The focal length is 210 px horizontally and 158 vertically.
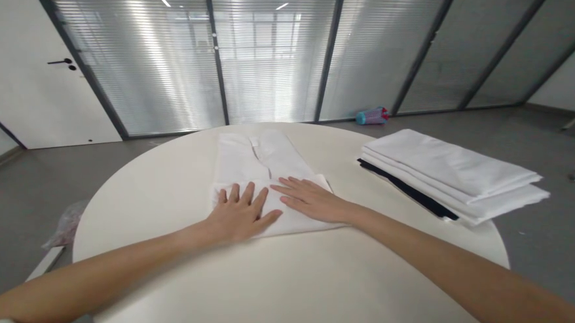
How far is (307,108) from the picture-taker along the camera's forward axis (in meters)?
2.954

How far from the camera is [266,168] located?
0.512 m

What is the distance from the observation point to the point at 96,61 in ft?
9.662

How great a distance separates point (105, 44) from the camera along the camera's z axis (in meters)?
2.821

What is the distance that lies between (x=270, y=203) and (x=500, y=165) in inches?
15.61

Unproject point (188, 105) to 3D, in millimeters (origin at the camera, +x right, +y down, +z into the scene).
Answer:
(-2601, -1951, 4998)

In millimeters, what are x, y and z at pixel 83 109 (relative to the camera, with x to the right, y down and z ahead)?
(-1911, -639, 1646)

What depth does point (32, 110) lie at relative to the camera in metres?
1.549

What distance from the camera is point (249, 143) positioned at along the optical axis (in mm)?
620

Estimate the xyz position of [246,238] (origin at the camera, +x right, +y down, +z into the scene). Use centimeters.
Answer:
(-6.3, 15.2, 31.5)

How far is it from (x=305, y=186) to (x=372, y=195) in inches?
5.50

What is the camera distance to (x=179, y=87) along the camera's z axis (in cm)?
437.3

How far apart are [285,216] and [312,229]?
49 mm

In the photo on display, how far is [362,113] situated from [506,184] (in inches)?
93.71

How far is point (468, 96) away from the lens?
11.309 ft

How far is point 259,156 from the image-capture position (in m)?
0.565
